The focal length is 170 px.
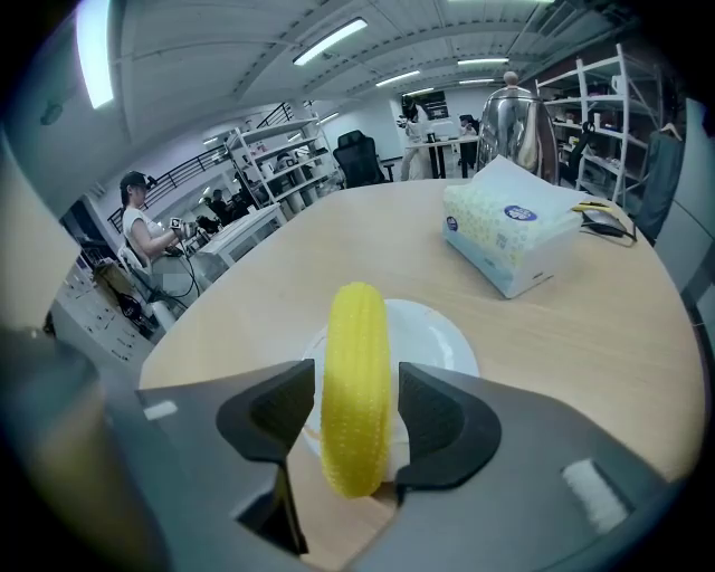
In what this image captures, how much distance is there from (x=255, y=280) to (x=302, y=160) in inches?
148.04

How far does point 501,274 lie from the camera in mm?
131

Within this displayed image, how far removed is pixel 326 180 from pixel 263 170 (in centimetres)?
157.3

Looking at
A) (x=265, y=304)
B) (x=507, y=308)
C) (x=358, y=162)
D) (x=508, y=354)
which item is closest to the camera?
(x=508, y=354)

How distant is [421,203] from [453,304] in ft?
0.923

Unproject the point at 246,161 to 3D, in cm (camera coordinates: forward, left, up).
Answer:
(225.0, 195.5, 205.3)

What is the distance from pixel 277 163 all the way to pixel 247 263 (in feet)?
10.733

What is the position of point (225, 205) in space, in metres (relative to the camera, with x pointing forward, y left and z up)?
(3.059, 3.042, 1.694)

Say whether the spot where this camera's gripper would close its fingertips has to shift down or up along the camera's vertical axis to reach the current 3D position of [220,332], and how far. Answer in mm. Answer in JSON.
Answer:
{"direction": "down", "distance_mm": 46}

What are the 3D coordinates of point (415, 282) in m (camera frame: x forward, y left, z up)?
(0.201, -0.069, -0.003)

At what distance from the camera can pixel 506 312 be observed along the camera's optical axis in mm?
130

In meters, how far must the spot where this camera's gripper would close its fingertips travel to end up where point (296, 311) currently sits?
0.151

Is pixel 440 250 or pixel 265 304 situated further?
pixel 265 304

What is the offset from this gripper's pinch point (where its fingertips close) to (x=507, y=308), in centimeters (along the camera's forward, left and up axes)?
(2.5, -15.3, 2.4)

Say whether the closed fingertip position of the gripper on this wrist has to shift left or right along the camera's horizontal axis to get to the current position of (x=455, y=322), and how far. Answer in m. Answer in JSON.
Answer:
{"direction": "right", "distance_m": 0.100}

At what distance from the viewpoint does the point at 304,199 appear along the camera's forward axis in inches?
126.49

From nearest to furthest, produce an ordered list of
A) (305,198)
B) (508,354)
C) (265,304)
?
1. (508,354)
2. (265,304)
3. (305,198)

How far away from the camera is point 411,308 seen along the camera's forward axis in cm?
16.6

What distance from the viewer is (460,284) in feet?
0.571

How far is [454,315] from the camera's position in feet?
0.498

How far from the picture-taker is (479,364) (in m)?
0.112

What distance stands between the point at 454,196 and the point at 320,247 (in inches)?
10.59

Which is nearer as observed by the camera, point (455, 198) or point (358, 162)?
point (455, 198)

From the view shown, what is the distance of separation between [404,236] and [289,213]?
128.94 inches

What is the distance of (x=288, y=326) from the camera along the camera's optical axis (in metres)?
0.215

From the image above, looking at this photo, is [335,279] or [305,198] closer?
[335,279]

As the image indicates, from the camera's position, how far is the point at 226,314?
0.948ft
